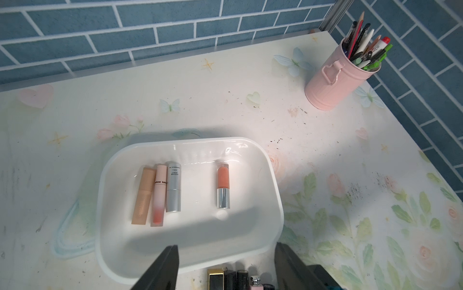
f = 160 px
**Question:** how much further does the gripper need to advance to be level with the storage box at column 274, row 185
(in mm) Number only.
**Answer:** 145

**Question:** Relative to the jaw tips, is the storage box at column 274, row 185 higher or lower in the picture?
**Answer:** higher

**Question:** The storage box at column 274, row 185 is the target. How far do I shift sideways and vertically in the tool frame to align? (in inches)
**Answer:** 3.0 to the right, 2.6 down

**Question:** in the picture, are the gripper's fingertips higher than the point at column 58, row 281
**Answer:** yes

